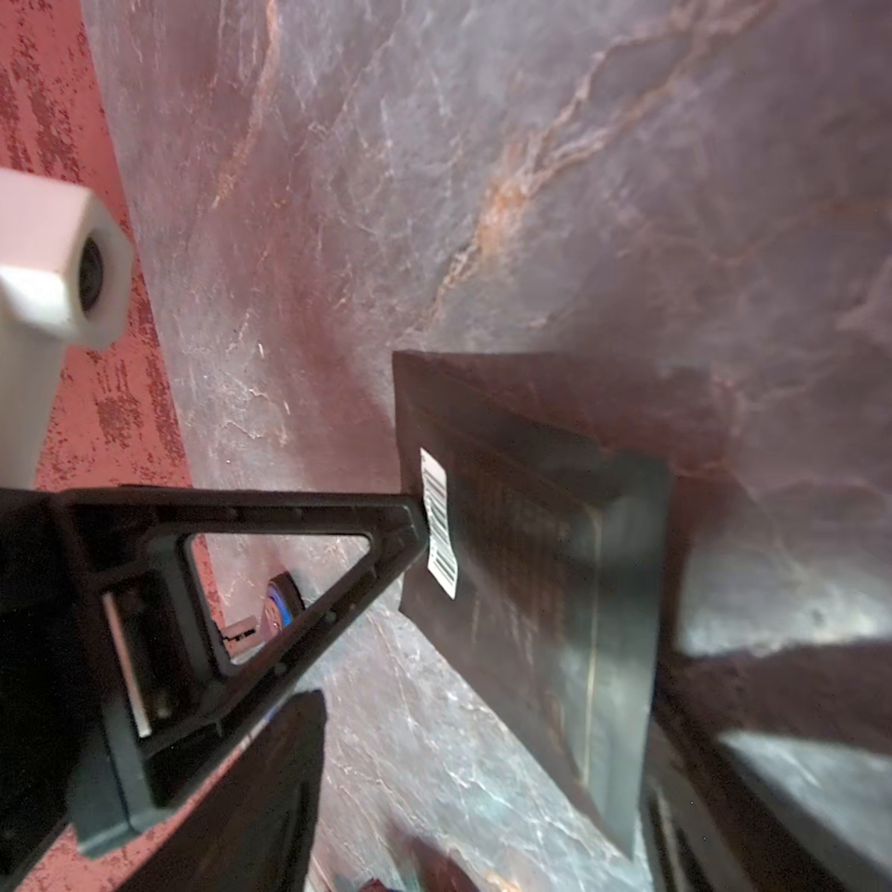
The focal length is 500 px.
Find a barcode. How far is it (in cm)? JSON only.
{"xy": [442, 562], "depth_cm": 13.9}
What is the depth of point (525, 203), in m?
0.09
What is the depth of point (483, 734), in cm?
14.6
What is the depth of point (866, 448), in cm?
6.1
